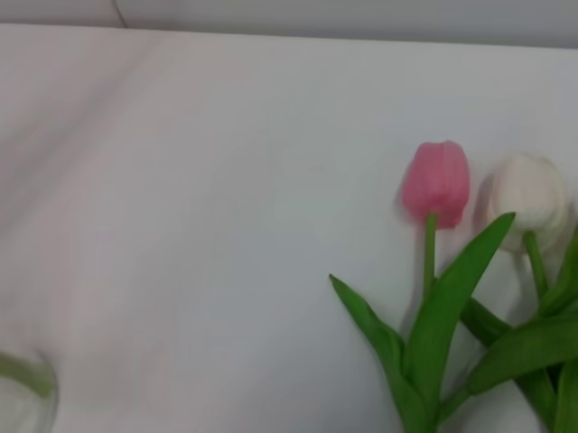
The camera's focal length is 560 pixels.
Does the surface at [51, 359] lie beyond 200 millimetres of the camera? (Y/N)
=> Y.
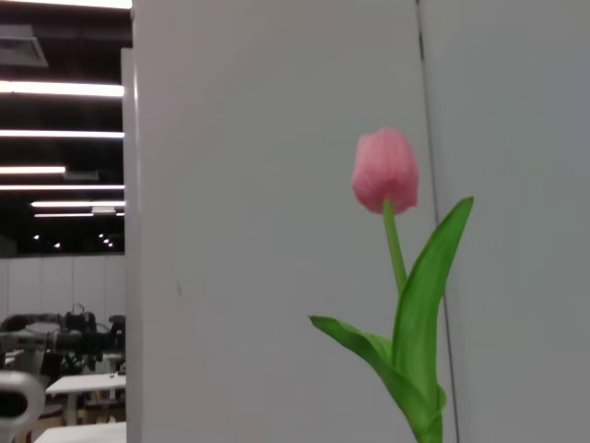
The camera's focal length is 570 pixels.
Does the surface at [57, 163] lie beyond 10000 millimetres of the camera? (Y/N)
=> N.
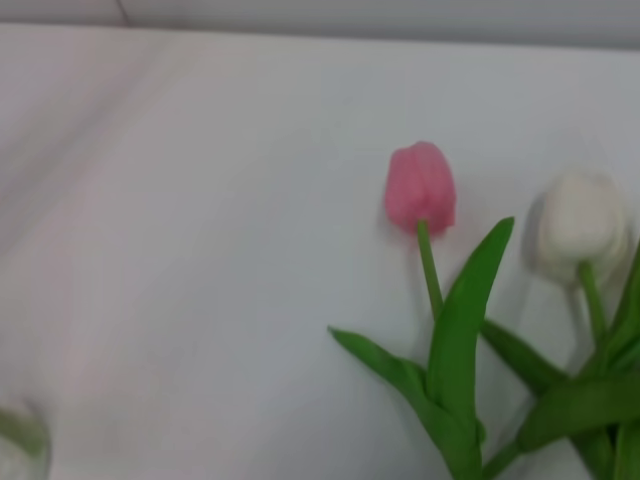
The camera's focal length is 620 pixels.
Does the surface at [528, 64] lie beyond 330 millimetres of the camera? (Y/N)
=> Y.
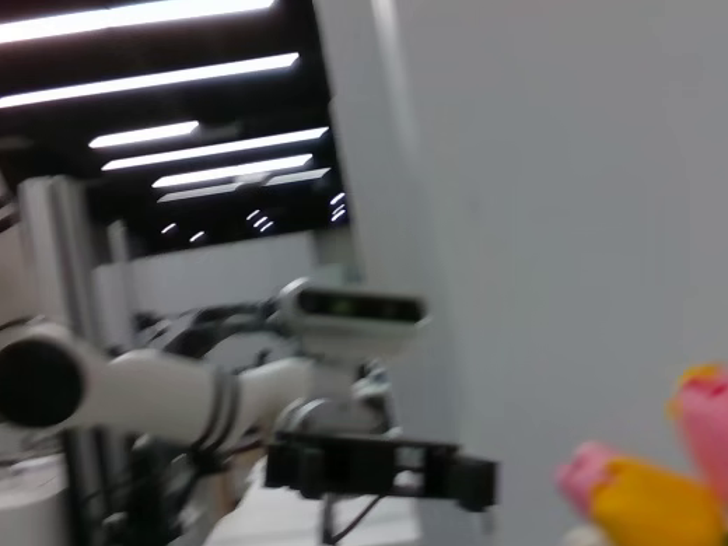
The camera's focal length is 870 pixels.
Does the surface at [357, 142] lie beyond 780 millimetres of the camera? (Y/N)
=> Y.
